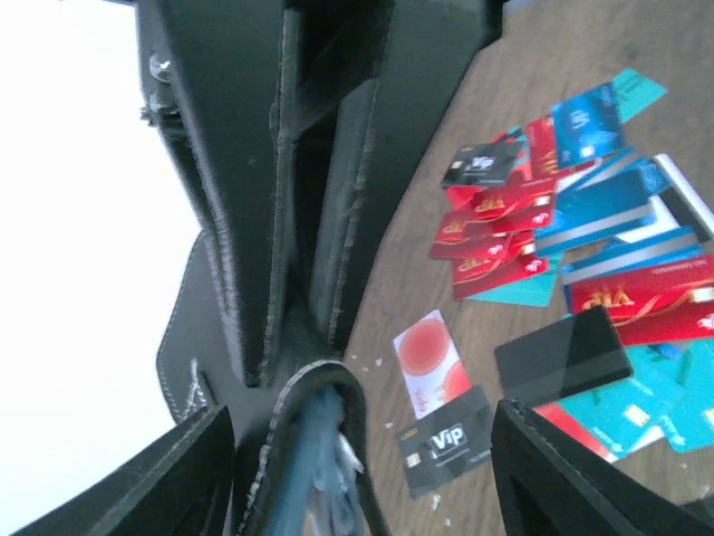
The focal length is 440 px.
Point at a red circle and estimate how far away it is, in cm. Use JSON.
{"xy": [425, 343], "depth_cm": 38.8}
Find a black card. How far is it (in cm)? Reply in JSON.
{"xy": [447, 443], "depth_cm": 32.6}
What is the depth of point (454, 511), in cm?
29.8
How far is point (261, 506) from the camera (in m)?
0.079
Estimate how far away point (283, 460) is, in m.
0.080
